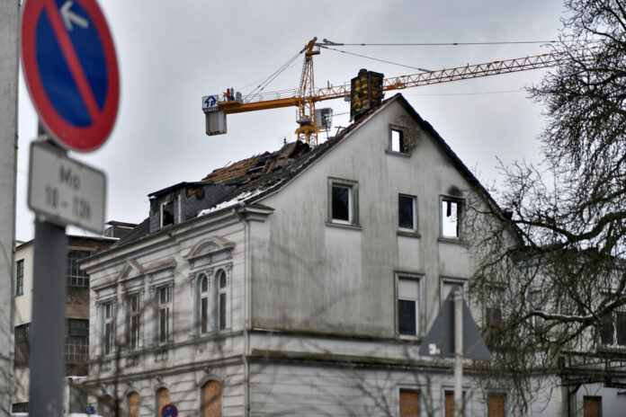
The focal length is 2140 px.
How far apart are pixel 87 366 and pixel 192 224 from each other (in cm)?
5909

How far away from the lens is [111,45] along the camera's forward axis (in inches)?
367

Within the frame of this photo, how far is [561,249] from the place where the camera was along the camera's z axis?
1735 inches

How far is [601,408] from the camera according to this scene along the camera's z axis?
78261mm

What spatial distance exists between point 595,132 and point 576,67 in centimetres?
298

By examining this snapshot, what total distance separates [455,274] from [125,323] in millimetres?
64099

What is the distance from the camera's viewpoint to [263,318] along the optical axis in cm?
6243

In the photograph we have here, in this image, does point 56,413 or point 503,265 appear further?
point 503,265

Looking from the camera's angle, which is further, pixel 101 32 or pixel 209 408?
pixel 209 408

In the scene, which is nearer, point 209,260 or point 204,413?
point 204,413

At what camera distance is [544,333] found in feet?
150

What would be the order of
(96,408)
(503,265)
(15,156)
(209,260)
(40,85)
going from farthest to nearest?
(209,260), (503,265), (15,156), (96,408), (40,85)

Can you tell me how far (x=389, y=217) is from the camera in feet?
234

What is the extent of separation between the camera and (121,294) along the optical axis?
11.2 m

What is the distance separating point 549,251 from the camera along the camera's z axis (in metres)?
44.6

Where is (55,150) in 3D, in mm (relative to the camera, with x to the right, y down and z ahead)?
(-1033, -233, 8600)

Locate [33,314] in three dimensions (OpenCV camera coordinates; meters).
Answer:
(-1.14, 0.44, 8.76)

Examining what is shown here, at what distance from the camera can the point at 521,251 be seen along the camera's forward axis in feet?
154

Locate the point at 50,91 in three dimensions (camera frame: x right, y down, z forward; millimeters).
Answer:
(-1051, -471, 8600)

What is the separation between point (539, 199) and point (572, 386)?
1187 inches

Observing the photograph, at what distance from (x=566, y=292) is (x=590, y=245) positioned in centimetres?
109

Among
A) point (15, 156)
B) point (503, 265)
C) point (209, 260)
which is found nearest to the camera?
point (15, 156)

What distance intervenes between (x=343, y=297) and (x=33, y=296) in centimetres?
315
